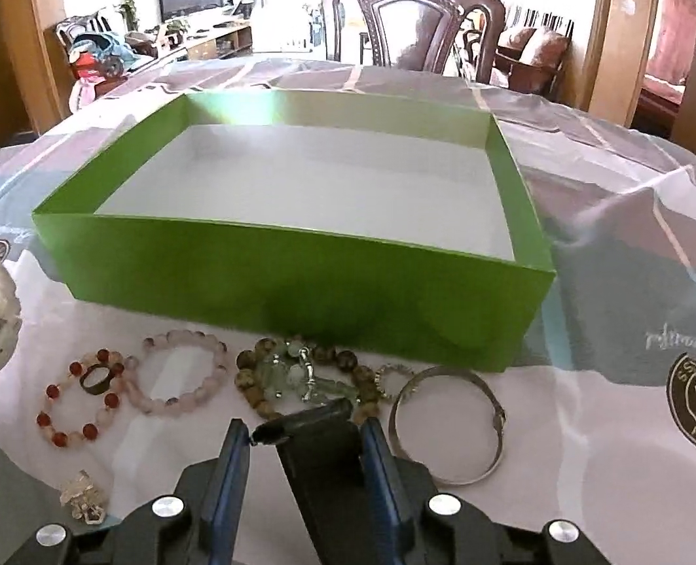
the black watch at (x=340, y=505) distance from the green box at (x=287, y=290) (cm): 11
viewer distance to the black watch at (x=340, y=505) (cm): 10
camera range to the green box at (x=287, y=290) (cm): 18
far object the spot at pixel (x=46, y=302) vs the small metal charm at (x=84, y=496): spot at pixel (x=46, y=302)
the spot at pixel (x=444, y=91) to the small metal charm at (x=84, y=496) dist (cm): 66
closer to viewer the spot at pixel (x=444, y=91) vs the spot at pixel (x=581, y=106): spot at pixel (x=444, y=91)
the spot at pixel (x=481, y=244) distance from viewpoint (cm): 28
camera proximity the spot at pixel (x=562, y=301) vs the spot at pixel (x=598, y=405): spot at pixel (x=598, y=405)
